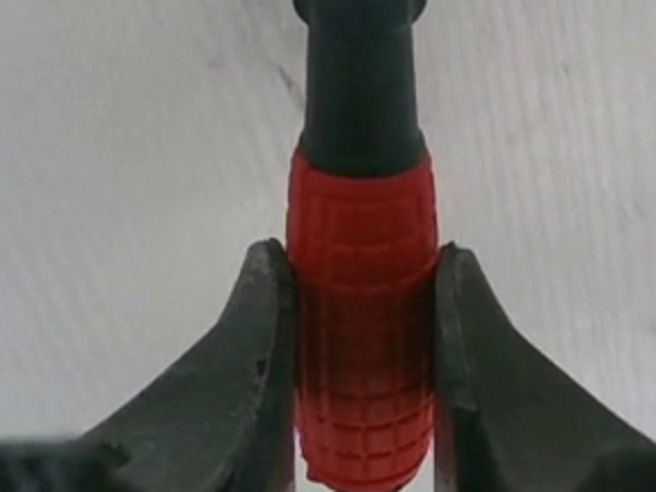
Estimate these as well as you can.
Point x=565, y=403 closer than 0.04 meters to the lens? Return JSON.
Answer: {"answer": false}
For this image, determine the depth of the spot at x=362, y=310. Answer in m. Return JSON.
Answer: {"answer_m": 0.130}
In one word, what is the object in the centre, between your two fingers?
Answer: Handle
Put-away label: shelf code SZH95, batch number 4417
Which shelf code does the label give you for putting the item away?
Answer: The shelf code is SZH95.
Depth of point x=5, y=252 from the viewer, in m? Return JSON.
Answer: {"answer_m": 0.234}
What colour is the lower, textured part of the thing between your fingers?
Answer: The textured part is red.
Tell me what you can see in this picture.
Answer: A red textured handle with a black upper section is between my two dark gripper fingers, above a pale surface with faint lines.
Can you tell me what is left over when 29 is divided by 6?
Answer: The remainder is 5.
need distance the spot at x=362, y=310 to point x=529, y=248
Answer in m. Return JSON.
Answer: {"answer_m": 0.114}
